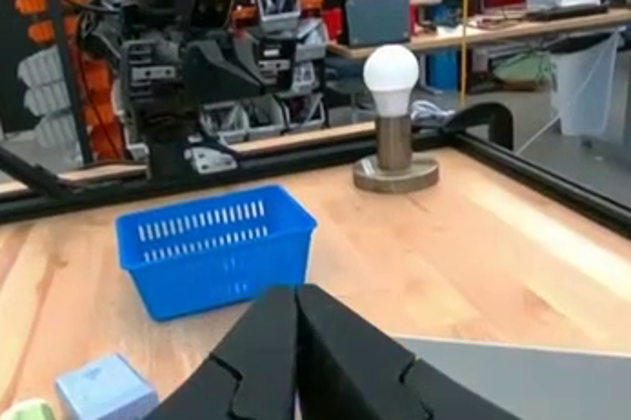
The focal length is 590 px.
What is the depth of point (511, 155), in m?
0.658
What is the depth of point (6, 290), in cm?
54.8
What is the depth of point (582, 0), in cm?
251.4
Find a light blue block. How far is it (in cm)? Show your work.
Position in the image: (108, 395)
Opposite edges: (68, 412), (143, 379)
Apparent size = sqrt((143 - 68)^2 + (412 - 379)^2) = 82 px
Real size ≈ 4.5 cm
Depth = focal length * real size / apparent size = 590 * 4.5 / 82 = 32.4 cm
